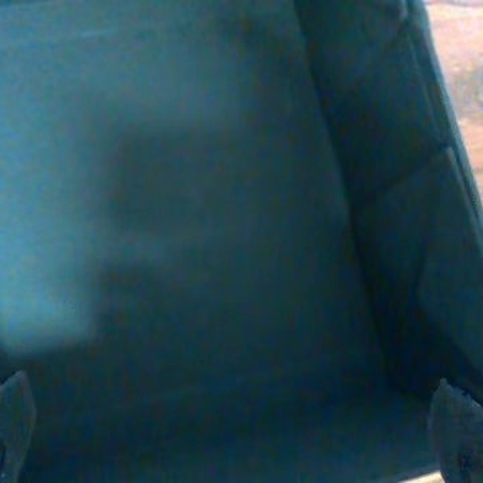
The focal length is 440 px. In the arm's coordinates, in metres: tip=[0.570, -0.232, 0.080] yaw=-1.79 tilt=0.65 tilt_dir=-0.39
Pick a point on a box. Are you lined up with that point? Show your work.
Box: pixel (137, 193)
Spot straight below the gripper: (200, 362)
Error right in the image ≈ -0.028 m
Error up in the image ≈ 0.069 m
Image right, in the arm's axes = (cos(yaw), sin(yaw)) = (cos(-1.79), sin(-1.79)) = (-0.217, -0.976)
Image up, in the arm's axes = (-sin(yaw), cos(yaw)) = (0.976, -0.217)
Move = error right × image right + error up × image up = -0.028 × (-0.217, -0.976) + 0.069 × (0.976, -0.217) = (0.073, 0.012) m
Goal = tip + move = (0.570, -0.232) + (0.073, 0.012) = (0.643, -0.220) m
Distance to move = √(0.073² + 0.012²) = 0.074 m
Lined up (within 0.02 m)? 0.074 ≥ 0.02, so no
